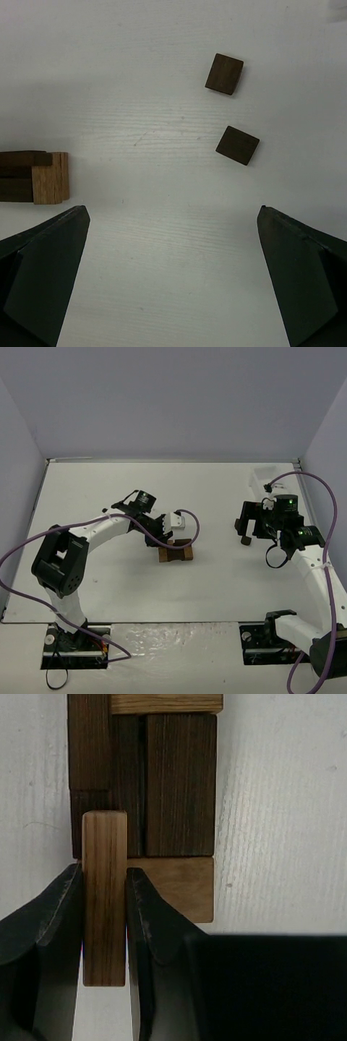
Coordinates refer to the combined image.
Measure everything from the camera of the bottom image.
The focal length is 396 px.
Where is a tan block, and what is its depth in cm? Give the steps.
Location: (105, 900)
Endpoints: (104, 811), (104, 986)
Size in pixels = 986 - 811 = 175 px
Real size ≈ 5.9 cm
Distance from the camera = focal length * real size / size in pixels = 396 * 5.9 / 175 = 13.4 cm
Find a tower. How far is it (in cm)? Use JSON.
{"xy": [149, 775], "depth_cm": 16.3}
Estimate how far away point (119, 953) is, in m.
0.133
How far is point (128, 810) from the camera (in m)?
0.165
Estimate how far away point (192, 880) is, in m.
0.169
